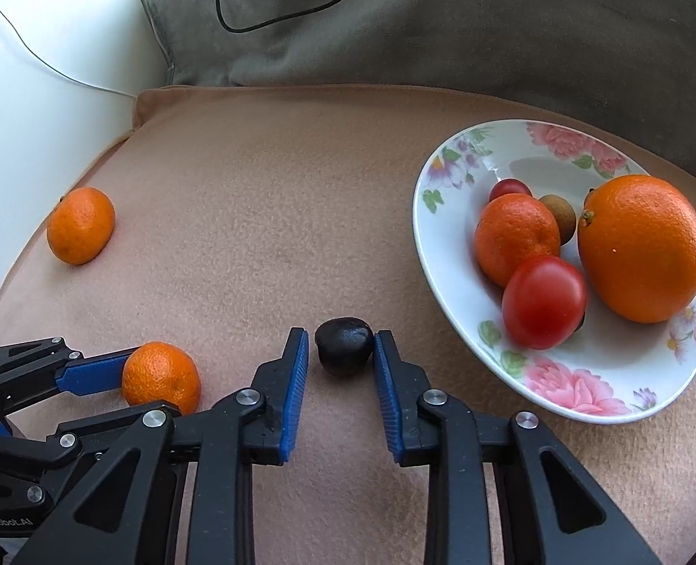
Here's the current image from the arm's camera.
- point (183,176) range from camera: 230 mm
- range to point (209,406): 122 mm
- point (297,64) distance from viewpoint: 238 mm
- point (517,344) to point (209,406) dist: 129 mm
- closer to camera (point (308,133) vs point (519,287)): Point (519,287)
- camera depth of point (517,344): 99 mm
